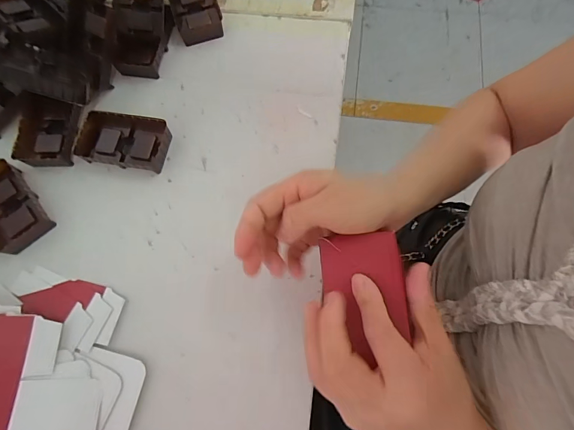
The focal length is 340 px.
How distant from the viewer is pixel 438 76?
1.22 m

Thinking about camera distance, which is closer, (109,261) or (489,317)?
(489,317)

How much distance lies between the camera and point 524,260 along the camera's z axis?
22.3 centimetres

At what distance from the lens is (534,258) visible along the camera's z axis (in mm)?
217

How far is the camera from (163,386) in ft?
1.05

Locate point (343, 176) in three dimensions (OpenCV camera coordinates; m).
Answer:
(0.040, -0.027, 0.239)

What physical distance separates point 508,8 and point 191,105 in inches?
56.30

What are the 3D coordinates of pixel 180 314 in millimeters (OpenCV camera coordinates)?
(-105, 98, 335)

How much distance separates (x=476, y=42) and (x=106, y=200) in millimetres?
1418

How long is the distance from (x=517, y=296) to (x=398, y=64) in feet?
4.01

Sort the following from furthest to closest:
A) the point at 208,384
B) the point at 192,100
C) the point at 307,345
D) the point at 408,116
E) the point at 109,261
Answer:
1. the point at 408,116
2. the point at 192,100
3. the point at 109,261
4. the point at 208,384
5. the point at 307,345

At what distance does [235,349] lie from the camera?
32.6 centimetres

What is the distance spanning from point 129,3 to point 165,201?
25.6cm

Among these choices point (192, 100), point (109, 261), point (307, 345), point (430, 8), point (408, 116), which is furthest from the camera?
point (430, 8)

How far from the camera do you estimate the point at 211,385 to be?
12.53 inches

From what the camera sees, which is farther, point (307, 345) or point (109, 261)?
point (109, 261)

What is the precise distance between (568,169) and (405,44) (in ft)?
4.17

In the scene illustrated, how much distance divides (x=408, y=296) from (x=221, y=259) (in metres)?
0.19

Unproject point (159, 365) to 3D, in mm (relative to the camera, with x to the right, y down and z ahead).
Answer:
(-120, 141, 323)

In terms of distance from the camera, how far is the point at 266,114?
0.40m

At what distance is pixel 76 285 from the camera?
346 mm

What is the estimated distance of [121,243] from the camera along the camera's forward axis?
1.179ft

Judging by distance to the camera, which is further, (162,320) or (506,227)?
(162,320)
